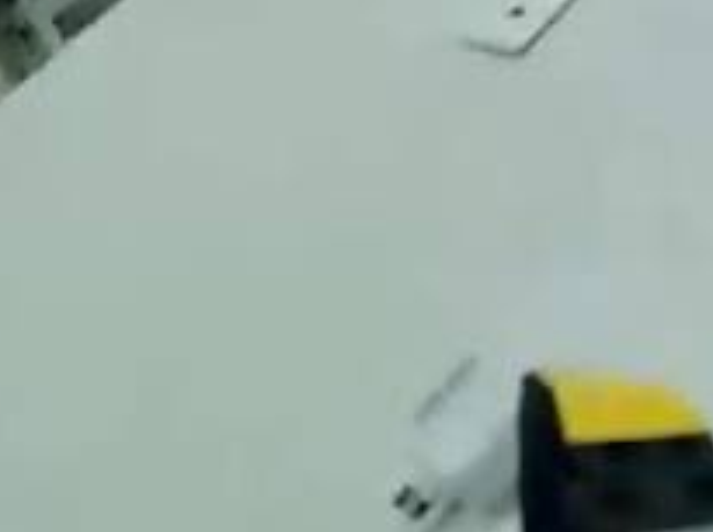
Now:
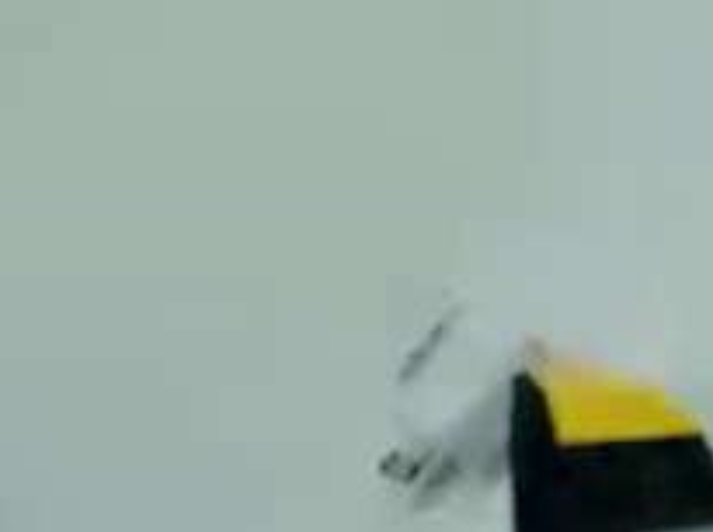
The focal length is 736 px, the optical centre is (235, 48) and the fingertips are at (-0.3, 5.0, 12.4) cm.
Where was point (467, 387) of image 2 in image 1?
[480, 434]
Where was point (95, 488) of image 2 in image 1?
[110, 512]
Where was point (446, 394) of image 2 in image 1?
[460, 437]
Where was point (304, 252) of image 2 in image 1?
[335, 307]
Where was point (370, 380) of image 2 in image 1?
[384, 418]
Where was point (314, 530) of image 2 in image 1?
out of view
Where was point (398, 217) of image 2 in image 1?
[426, 278]
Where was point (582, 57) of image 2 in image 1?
[611, 138]
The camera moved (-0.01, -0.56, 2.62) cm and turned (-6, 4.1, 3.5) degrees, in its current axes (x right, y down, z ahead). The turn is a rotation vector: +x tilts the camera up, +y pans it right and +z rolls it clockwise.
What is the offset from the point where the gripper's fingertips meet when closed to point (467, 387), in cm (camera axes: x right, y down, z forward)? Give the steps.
In image 1: (480, 434)
Lens distortion: too large to triangulate
Depth by eye ≈ 19.6 cm
Right of the camera ≈ 7.0 cm
Down from the camera ≈ 10.2 cm
Offset = (right, down, depth) - fingertips = (7.0, 10.2, 19.6) - (-0.3, 5.0, 12.4) = (7.3, 5.2, 7.2) cm
Between the fingers? no
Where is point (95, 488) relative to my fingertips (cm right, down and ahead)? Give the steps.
In image 1: (110, 512)
Lens distortion: too large to triangulate
Depth by eye ≈ 28.4 cm
Right of the camera ≈ -6.3 cm
Down from the camera ≈ 19.8 cm
Offset = (right, down, depth) - fingertips = (-6.3, 19.8, 28.4) - (-0.3, 5.0, 12.4) = (-6.0, 14.8, 16.0) cm
Between the fingers? no
